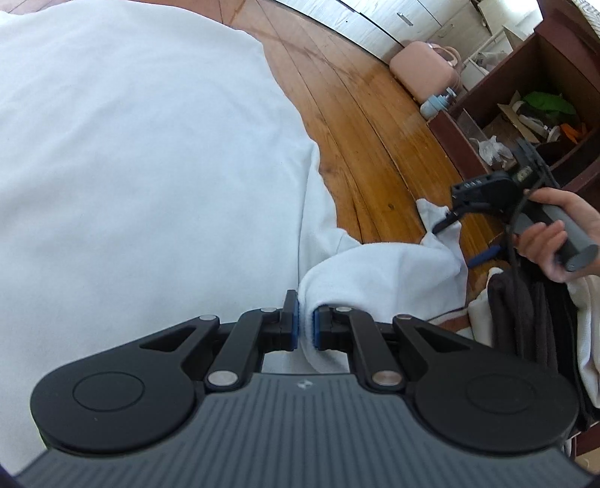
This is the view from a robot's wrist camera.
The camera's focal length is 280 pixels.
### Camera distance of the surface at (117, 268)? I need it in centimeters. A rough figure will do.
14 cm

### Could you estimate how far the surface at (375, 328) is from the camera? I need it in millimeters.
92 mm

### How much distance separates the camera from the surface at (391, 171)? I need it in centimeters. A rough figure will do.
39 cm

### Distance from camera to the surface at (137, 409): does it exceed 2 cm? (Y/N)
Y

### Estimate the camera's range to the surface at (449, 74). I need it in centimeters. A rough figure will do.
76 cm

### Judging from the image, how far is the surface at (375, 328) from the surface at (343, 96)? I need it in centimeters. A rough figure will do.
47 cm

